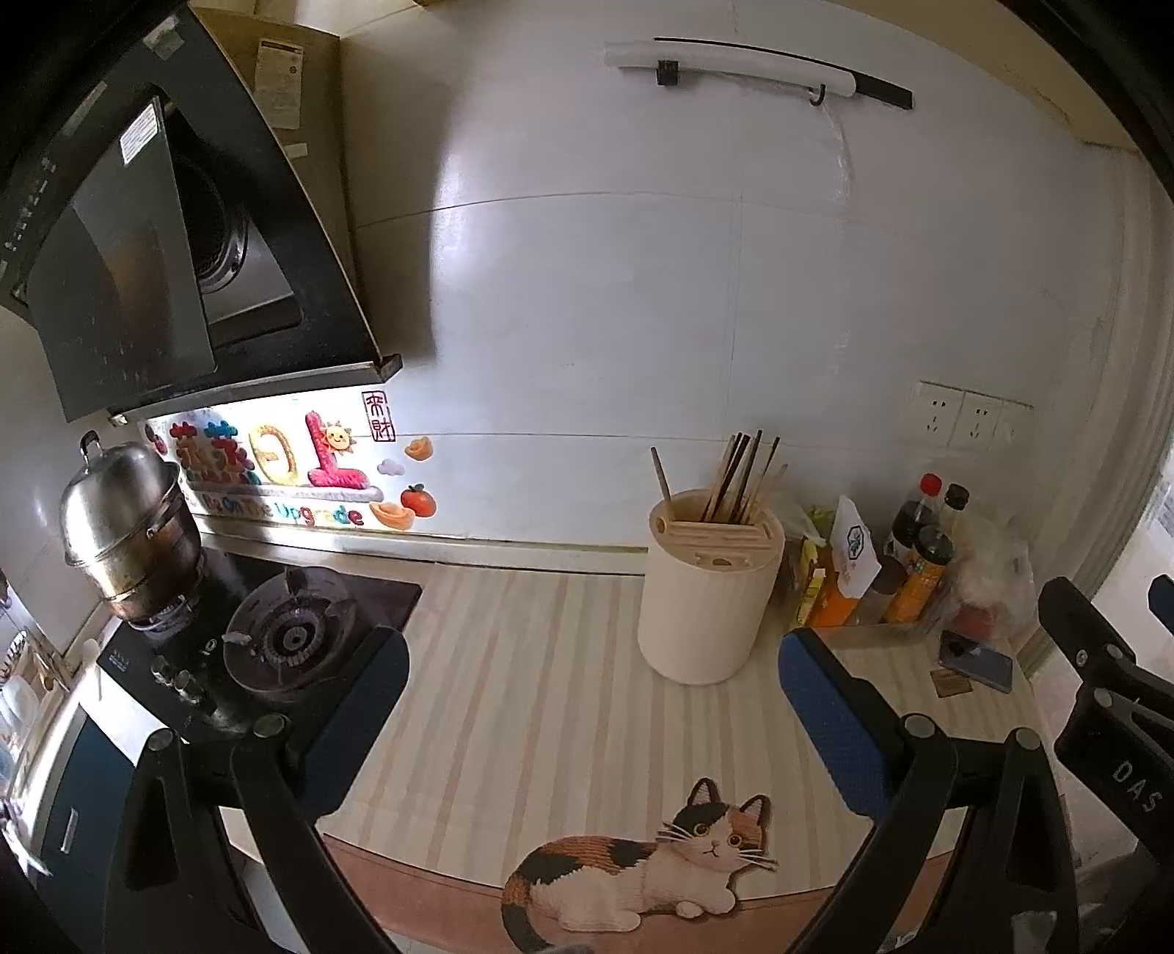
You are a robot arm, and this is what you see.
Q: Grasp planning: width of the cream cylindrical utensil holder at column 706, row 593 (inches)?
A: 5.3 in
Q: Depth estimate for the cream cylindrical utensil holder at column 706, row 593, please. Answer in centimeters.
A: 41.0 cm
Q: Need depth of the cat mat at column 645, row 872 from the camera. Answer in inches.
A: 12.2 in
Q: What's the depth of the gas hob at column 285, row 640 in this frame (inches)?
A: 20.0 in
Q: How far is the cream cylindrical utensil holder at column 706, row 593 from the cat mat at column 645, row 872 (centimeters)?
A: 28.8 cm
